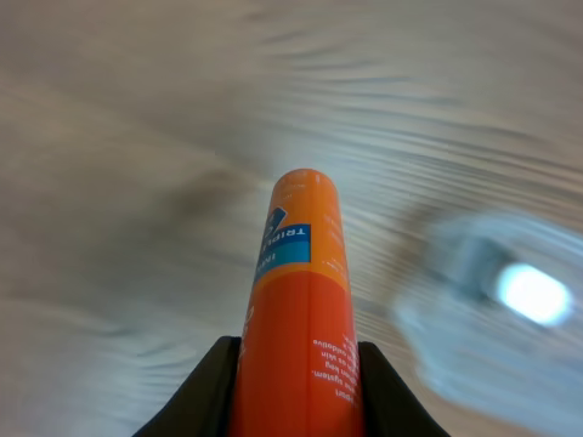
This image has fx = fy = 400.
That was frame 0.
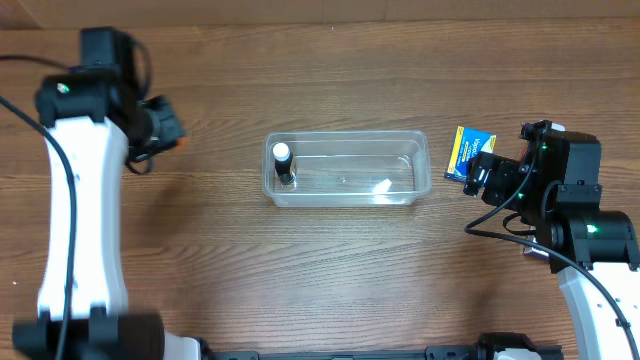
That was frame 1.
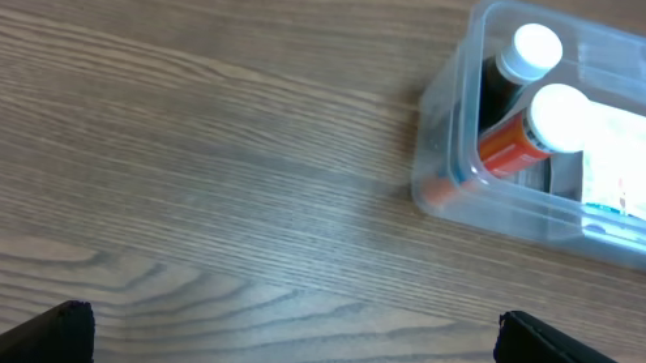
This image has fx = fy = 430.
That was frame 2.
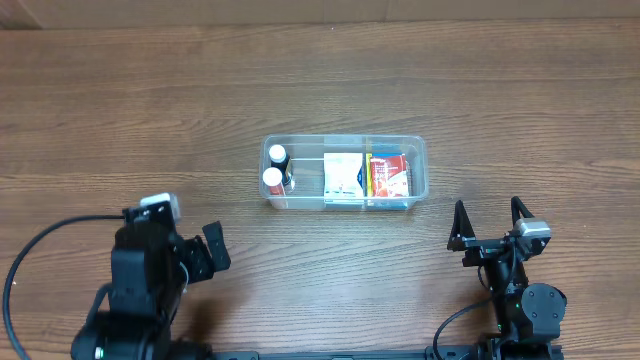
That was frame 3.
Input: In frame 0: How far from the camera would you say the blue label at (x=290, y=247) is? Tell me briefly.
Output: 10.4 cm or so.
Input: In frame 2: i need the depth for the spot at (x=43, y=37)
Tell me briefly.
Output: Depth: 30.2 cm.
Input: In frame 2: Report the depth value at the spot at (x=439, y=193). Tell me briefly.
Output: About 29.2 cm from the camera.
